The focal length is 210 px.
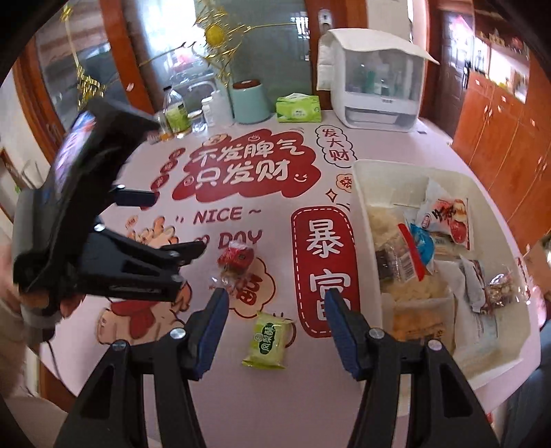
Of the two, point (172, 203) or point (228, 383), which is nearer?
point (228, 383)

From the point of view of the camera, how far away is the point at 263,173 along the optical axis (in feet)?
1.35

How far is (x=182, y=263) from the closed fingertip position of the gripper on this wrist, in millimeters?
80

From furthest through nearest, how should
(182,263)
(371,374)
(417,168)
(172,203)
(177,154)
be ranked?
(177,154) → (172,203) → (417,168) → (182,263) → (371,374)

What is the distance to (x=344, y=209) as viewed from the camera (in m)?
0.33

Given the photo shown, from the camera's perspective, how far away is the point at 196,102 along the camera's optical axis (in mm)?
575

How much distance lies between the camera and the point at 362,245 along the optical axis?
8.93 inches

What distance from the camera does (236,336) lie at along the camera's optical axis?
0.23 meters

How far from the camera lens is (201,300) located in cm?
26.6

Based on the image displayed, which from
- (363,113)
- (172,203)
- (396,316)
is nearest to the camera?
(396,316)

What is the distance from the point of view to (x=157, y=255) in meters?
0.14

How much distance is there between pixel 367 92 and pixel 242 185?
0.40 meters

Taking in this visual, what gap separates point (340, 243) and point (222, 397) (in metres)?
0.26

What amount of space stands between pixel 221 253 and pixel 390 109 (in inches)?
20.93

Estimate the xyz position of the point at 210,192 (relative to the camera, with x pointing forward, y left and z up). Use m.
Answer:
(0.397, 0.130, 0.089)

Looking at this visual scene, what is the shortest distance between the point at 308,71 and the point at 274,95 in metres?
0.15

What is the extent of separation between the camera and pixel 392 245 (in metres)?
0.24

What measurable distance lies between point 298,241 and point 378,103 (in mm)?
426

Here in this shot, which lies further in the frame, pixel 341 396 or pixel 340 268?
pixel 340 268

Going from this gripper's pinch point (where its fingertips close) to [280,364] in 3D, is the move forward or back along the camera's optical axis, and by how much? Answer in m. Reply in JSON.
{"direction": "forward", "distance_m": 0.069}

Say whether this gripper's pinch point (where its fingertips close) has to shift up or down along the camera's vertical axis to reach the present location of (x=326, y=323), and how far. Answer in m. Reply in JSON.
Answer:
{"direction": "down", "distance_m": 0.066}

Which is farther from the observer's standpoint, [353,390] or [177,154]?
[177,154]

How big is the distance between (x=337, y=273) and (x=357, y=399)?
0.17 meters

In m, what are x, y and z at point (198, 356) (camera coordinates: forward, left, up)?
(0.070, 0.031, -0.047)

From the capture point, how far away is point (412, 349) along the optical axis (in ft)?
0.22

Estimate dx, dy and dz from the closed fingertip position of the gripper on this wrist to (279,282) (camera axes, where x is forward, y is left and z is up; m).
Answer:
(0.142, -0.003, -0.022)

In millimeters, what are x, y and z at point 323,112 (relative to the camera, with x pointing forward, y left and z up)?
(581, -153, 400)
